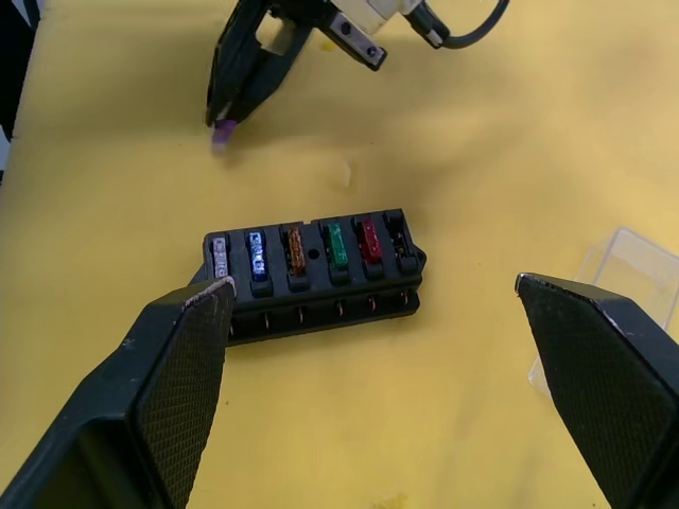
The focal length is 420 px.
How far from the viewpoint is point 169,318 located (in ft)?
0.232

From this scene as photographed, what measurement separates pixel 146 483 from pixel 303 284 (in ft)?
0.372

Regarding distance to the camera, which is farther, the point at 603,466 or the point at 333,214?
the point at 333,214

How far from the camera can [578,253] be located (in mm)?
215

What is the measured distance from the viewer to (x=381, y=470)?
162mm

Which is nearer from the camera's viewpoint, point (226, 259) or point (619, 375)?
point (619, 375)

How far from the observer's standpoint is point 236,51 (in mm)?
208

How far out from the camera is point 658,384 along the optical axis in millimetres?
59

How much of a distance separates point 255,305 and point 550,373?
0.372 feet

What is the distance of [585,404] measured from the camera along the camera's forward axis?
0.249ft

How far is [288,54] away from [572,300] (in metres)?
0.192

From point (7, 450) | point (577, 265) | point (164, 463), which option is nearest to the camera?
point (164, 463)

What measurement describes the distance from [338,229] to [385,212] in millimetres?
22

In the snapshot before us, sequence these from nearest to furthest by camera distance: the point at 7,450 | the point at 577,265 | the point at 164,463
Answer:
the point at 164,463 → the point at 7,450 → the point at 577,265

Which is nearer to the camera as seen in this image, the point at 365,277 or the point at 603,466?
the point at 603,466

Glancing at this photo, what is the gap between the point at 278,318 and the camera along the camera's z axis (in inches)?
7.06

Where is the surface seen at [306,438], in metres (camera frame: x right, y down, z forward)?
(-0.014, 0.073, 0.164)

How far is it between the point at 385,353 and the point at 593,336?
117 millimetres

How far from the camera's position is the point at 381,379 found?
0.585 feet

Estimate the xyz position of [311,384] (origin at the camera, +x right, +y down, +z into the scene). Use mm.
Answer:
(-12, 55, 174)

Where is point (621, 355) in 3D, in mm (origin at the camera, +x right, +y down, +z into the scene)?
(45, 16, 65)

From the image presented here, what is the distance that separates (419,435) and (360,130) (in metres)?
0.163

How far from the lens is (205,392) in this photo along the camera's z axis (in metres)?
0.080
